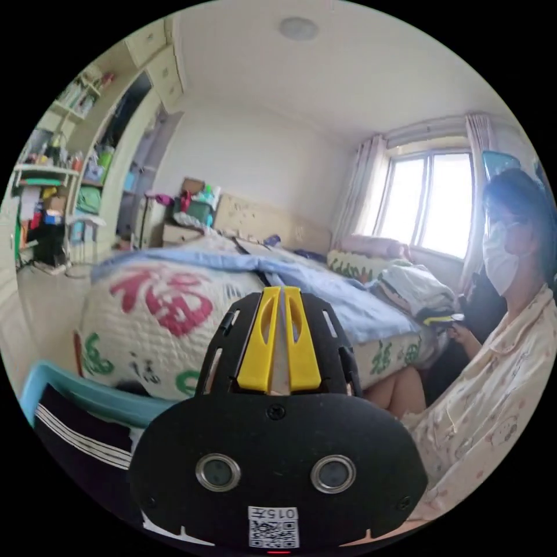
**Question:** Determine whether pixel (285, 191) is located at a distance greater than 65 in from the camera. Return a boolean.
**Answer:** True

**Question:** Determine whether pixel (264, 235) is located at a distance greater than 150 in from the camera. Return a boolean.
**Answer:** False

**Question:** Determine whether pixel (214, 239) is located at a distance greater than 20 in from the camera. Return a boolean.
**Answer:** True

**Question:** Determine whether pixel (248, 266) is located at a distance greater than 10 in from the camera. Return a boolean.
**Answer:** True

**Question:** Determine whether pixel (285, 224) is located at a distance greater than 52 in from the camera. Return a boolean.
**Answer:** True

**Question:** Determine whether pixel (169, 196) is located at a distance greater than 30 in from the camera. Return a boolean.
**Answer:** True

